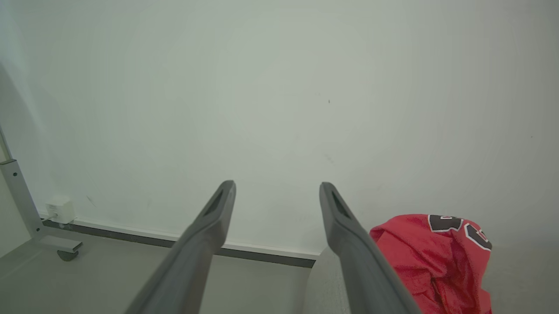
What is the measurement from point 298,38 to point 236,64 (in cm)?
17.3

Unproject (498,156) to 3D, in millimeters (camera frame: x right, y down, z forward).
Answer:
(592, -47, 554)

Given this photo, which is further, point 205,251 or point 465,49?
point 465,49

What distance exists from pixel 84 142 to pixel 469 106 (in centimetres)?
117.0

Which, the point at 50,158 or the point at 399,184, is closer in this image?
the point at 399,184

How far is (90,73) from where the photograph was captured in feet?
2.056

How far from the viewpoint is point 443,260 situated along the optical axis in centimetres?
27.8

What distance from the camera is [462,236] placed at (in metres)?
0.268

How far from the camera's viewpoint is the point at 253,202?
721 mm

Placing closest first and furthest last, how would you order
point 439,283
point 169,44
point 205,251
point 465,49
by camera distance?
1. point 205,251
2. point 439,283
3. point 465,49
4. point 169,44

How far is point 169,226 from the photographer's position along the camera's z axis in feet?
2.660

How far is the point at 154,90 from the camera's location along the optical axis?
0.621 meters

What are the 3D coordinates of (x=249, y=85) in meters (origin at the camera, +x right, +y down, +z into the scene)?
(-0.081, -0.240, 0.582)

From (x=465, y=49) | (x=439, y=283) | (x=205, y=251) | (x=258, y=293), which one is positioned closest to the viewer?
(x=205, y=251)

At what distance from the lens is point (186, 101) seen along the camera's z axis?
24.47 inches

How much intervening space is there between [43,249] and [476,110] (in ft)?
4.936

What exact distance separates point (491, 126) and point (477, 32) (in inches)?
9.21

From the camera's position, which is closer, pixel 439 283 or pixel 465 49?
pixel 439 283

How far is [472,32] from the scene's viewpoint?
0.464 meters

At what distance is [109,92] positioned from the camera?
0.641m

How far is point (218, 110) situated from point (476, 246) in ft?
2.032

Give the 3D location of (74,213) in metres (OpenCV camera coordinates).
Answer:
(-0.844, 0.165, 0.851)

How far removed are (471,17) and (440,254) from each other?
539mm
